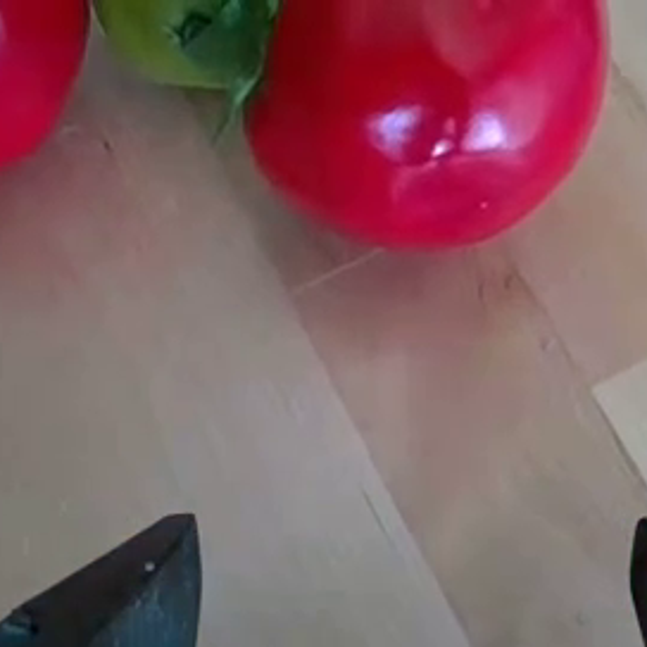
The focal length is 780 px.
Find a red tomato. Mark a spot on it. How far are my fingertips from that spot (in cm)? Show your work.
Where the fingertips would meet: at (429, 562), depth ≈ 10.9 cm
Red tomato: at (419, 120), depth ≈ 12.7 cm
Ahead = object depth - fingertip depth = 12.7 - 10.9 = 1.8 cm
Right of the fingertips ≈ 0.0 cm
Down from the fingertips ≈ -6.9 cm
Straight-line distance = √(ahead² + right² + down²) = √(1.8² + 0.0² + (-6.9)²) = 7.1 cm
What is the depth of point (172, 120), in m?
0.18
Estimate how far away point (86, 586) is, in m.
0.08
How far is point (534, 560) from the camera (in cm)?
15.5
